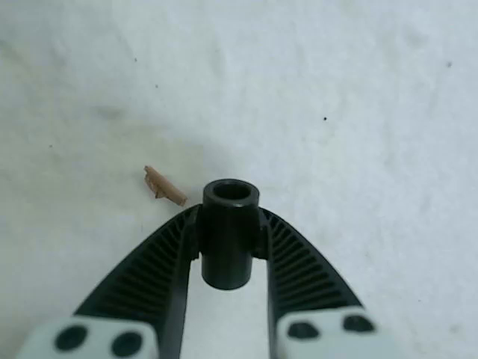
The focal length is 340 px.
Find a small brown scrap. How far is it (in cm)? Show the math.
Position in the image: (163, 188)
Edge pixels: (145, 175), (182, 206)
Apparent size = √((182 − 145)² + (206 − 175)²) = 48 px
Physical size ≈ 2.0 cm
Distance from the camera = focal length × physical size / apparent size = 340 × 2.0 / 48 = 14.2 cm
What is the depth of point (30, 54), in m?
0.130
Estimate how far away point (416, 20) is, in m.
0.131
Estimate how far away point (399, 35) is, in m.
0.132
